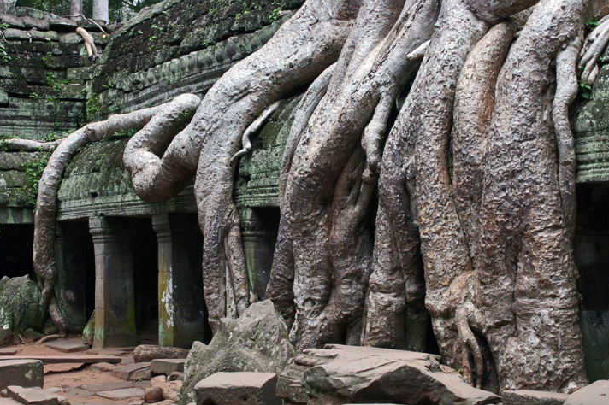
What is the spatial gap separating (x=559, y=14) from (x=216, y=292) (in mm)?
3727

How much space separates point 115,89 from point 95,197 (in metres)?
2.10

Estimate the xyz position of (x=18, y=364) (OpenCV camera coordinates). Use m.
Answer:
(-2.24, 1.27, 6.26)

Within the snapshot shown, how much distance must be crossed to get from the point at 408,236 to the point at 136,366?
401 cm

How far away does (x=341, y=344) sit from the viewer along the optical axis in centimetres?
512

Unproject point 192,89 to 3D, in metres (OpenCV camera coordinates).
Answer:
(-1.25, -1.27, 8.92)

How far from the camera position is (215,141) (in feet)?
23.0

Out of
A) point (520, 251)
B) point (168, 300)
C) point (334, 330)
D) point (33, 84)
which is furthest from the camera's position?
point (33, 84)

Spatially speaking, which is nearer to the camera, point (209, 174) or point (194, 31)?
point (209, 174)

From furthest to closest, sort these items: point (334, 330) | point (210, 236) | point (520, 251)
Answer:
point (210, 236) > point (334, 330) > point (520, 251)

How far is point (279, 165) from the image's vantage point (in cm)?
642

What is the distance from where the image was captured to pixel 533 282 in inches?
166

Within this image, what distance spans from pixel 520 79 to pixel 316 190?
1.77 metres

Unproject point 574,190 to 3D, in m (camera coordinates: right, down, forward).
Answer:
(1.41, -0.07, 4.20)

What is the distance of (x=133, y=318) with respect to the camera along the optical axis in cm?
947

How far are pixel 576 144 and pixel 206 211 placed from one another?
353cm

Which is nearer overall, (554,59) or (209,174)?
(554,59)

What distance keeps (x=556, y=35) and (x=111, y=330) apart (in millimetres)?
6564

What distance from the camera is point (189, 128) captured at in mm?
7233

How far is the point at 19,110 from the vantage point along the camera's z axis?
11.7 metres

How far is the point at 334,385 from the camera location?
13.1 feet

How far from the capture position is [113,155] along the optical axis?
9440mm
